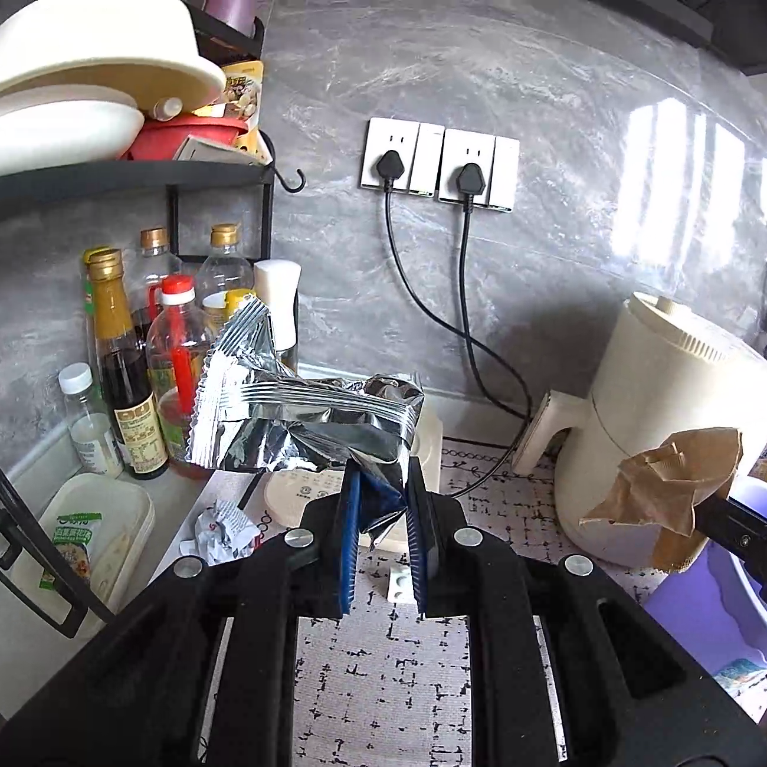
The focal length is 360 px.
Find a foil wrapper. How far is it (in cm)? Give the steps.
Pixel: (256, 416)
Opposite edges: (201, 377), (418, 418)
Span in the image = √((418 - 201)² + (418 - 377)²) = 221 px
True span ≈ 7.6 cm
Depth = focal length × true span / span in the image = 360 × 7.6 / 221 = 12.4 cm
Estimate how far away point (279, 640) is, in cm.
4.7
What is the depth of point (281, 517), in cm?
31.6
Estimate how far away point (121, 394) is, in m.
0.294
